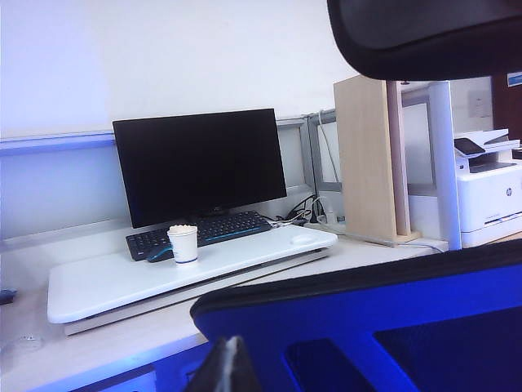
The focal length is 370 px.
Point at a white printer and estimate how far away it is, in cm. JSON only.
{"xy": [488, 175], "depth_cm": 104.7}
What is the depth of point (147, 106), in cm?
120.1
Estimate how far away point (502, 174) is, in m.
1.072
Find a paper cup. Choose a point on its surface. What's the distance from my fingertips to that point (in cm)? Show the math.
Where the fingertips would meet: at (231, 345), depth ≈ 9.5 cm
Paper cup: at (182, 234), depth ≈ 90.2 cm
Forward = object depth - fingertip depth = 90.2 - 9.5 = 80.7 cm
Right of the fingertips ≈ -20.0 cm
Down from the fingertips ≈ 5.4 cm
Total distance = sqrt(forward^2 + right^2 + down^2) = sqrt(80.7^2 + (-20.0)^2 + 5.4^2) = 83.3 cm
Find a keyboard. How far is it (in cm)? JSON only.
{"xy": [214, 229], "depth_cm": 114.3}
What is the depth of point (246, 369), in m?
0.081
